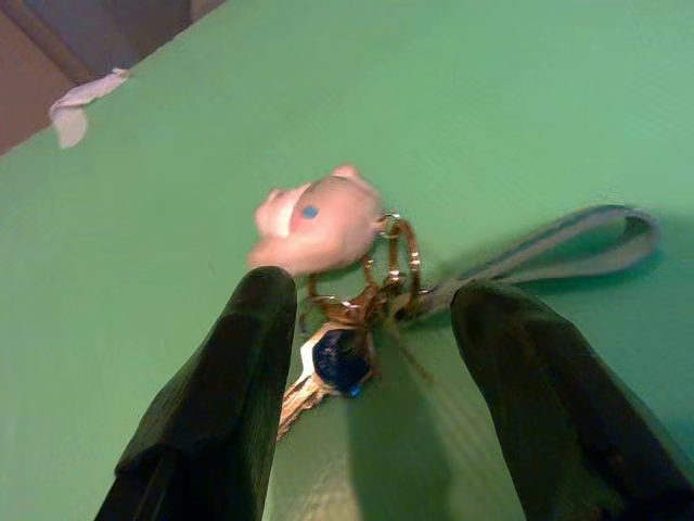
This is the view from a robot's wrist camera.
Query: What does the pale pink plush charm measure across?
Result: ~2.4 centimeters
Query: what is distance of the grey-and-blue fabric strap to the camera
Result: ~11.5 centimeters
Query: The pale pink plush charm — real length?
Result: ~3.8 centimeters
Query: Tell me the distance from the viewpoint to the pale pink plush charm.
Result: ~11.5 centimeters
